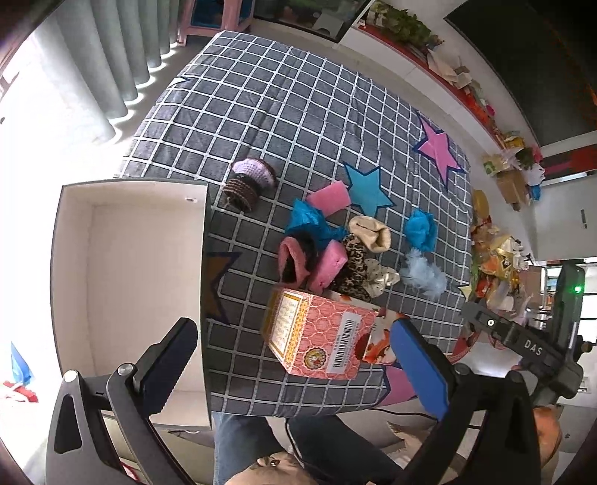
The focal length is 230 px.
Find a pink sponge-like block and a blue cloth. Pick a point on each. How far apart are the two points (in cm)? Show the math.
Pink sponge-like block: at (332, 197), depth: about 35.7 cm
Blue cloth: at (419, 228), depth: about 38.6 cm
Gap in the image plane: about 18.2 cm
Depth gap = 38.6 - 35.7 = 2.9 cm
Straight-line distance = sqrt(gap in the image plane^2 + depth gap^2) = sqrt(18.2^2 + 2.9^2) = 18.4 cm
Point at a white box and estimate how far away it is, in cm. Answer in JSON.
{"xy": [127, 244], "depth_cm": 26.4}
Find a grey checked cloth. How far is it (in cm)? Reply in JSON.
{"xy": [253, 96], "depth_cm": 34.2}
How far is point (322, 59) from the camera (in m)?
0.388
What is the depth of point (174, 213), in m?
0.288
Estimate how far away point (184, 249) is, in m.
0.293
